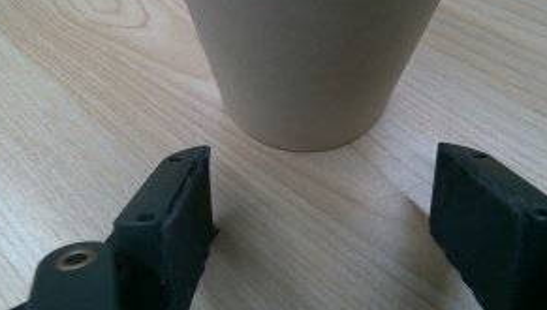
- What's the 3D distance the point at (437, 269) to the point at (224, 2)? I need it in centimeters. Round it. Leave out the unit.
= 8
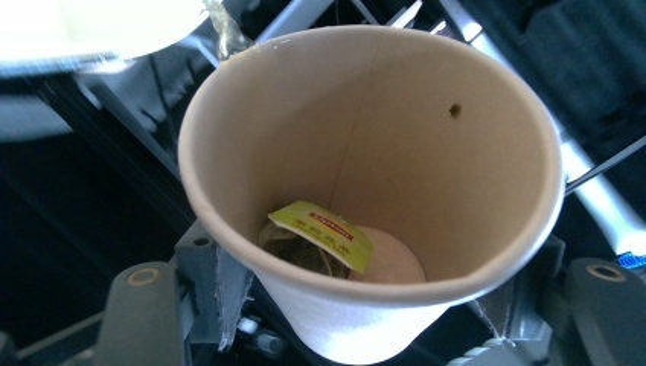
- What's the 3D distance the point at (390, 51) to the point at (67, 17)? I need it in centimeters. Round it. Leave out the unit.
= 30
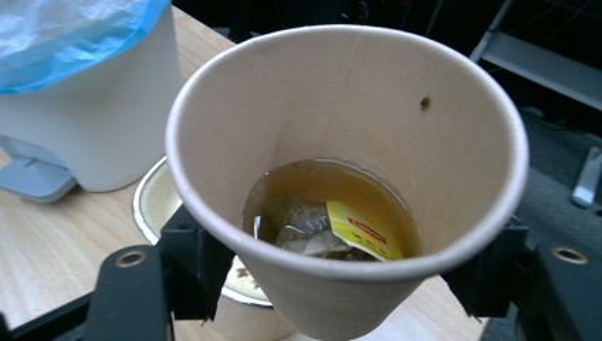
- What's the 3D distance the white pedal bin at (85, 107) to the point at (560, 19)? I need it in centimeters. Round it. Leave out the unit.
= 202
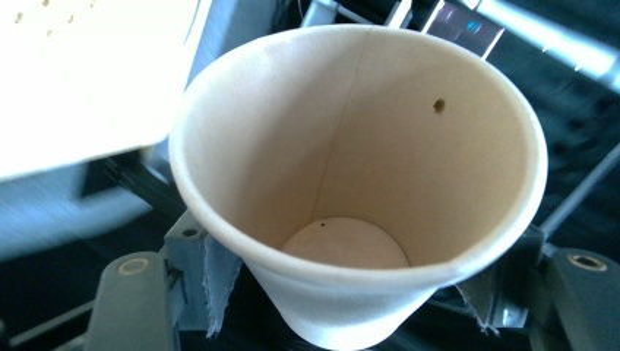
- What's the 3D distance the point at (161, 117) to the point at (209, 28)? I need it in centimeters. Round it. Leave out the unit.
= 126
